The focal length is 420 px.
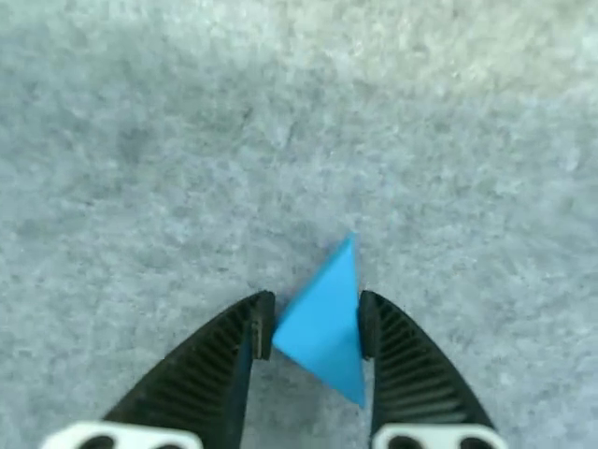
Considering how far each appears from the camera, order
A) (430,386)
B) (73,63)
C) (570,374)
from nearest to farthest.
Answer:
1. (430,386)
2. (73,63)
3. (570,374)

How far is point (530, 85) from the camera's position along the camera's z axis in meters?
0.111

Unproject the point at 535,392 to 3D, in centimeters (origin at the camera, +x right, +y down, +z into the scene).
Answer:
(7.5, 5.6, 14.1)

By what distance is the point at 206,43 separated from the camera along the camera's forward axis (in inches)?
4.24

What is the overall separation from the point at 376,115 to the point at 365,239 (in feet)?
0.117

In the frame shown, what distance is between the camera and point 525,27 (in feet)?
0.348

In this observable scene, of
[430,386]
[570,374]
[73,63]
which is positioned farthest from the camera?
[570,374]

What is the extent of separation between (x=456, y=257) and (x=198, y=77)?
3.50 inches

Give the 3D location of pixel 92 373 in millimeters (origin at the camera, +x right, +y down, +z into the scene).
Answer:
(-72, 49, 139)

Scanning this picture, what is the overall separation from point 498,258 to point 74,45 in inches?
5.12

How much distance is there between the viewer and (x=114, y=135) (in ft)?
0.375

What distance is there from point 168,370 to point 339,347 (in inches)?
1.75

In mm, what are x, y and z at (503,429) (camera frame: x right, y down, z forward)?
(66, 70, 145)

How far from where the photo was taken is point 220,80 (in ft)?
0.362

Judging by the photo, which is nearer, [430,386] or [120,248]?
[430,386]

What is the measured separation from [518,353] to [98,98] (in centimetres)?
14.6

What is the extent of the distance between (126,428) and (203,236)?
2.39 inches

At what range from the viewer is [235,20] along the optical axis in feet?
0.348

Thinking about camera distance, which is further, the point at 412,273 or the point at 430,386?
the point at 412,273

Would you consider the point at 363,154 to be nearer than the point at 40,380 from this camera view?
Yes

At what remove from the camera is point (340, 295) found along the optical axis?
113mm

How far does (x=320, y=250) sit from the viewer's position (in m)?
0.125

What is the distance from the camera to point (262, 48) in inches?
4.25
